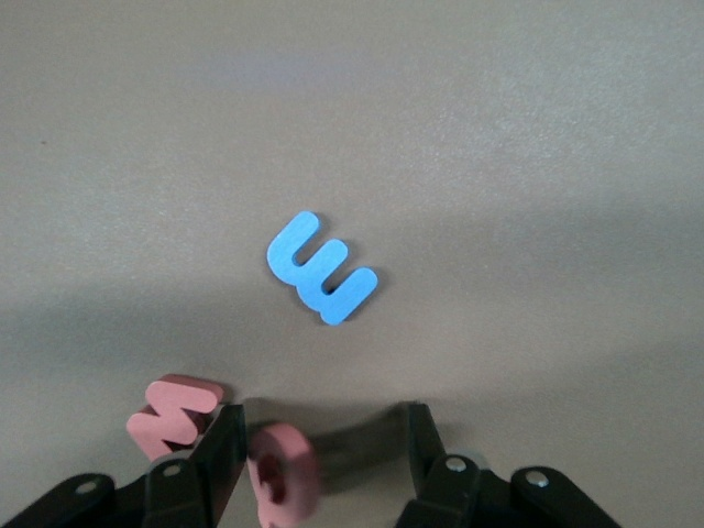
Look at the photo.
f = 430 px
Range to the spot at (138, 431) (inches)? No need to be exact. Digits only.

6

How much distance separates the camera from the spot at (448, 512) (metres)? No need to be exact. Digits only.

0.09

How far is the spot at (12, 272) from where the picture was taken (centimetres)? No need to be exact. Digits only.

16

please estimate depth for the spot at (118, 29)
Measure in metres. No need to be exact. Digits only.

0.15

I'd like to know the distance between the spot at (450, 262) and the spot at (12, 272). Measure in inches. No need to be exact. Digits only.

6

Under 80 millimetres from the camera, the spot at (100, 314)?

nope

